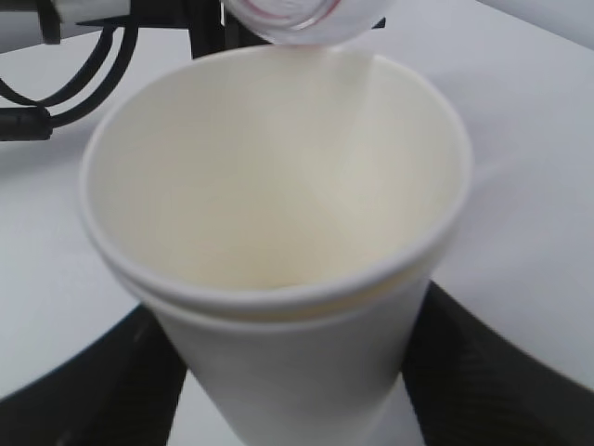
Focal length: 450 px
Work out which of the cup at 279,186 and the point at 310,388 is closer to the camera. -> the point at 310,388
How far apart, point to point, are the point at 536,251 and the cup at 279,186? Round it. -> 17 cm
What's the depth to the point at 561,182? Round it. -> 28 cm
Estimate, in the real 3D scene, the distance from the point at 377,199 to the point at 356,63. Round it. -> 4 cm
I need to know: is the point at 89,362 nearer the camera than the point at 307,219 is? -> yes
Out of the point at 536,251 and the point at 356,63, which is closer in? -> the point at 356,63
